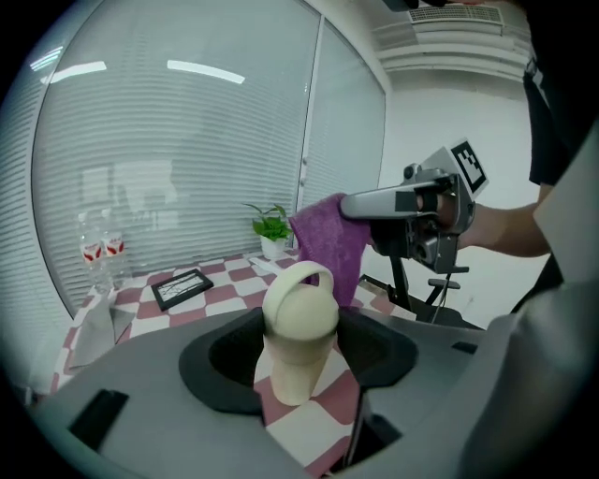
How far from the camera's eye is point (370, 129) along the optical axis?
100.5 cm

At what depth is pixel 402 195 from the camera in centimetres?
11.4

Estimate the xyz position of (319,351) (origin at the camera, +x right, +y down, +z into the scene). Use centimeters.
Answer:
(1.4, 8.3, 8.7)

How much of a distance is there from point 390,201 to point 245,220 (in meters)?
0.55

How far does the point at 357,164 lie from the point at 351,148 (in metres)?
0.14

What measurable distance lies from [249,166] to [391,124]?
1689mm

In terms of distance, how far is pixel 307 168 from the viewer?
2.271 feet

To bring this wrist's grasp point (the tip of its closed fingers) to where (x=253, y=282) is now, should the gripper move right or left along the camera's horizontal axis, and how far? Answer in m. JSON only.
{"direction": "left", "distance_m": 0.153}

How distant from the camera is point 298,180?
0.67 meters

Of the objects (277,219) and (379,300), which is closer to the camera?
(379,300)

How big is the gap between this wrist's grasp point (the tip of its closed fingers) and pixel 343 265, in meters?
0.06

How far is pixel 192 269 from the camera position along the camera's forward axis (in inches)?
15.36

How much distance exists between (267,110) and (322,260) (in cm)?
66.9

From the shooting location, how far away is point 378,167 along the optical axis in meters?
1.28

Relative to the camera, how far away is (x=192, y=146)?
0.35 meters

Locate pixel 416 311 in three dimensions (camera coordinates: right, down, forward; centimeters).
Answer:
(69.3, 43.6, 65.1)

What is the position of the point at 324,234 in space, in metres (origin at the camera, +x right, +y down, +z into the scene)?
(0.024, -0.004, 0.144)

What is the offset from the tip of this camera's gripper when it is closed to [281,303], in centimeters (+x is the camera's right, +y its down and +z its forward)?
(-2.0, -1.5, -3.1)

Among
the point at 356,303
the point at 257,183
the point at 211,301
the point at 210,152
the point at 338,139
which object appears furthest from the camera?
the point at 338,139

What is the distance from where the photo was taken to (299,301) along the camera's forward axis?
0.08m

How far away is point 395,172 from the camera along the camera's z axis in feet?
4.12

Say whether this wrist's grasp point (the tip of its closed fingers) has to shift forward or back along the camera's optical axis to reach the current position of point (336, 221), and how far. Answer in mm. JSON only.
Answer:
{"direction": "forward", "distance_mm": 36}

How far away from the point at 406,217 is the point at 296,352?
0.493ft

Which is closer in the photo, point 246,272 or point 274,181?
point 246,272

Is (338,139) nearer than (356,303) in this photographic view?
No

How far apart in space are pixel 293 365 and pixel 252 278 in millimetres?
365

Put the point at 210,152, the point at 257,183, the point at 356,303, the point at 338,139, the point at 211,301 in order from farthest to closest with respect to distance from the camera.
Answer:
the point at 338,139, the point at 257,183, the point at 210,152, the point at 356,303, the point at 211,301
